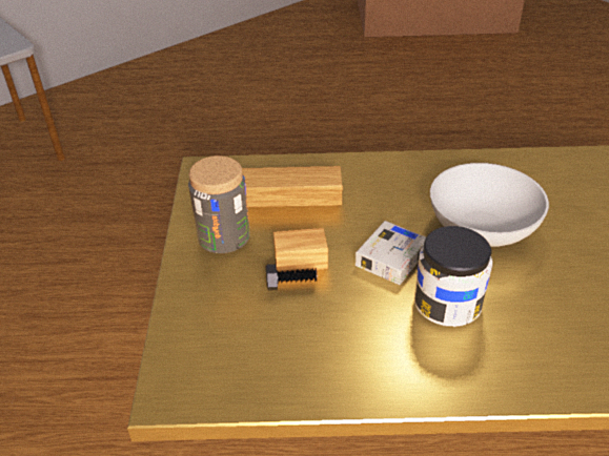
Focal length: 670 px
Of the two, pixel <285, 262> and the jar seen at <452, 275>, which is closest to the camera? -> The jar seen at <452, 275>.
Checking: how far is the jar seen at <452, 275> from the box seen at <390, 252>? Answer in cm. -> About 13.9 centimeters.
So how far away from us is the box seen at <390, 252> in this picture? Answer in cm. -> About 91.7 centimeters.
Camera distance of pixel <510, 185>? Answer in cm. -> About 101.4 centimeters.
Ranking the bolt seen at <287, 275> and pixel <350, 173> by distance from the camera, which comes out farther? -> Pixel <350, 173>.
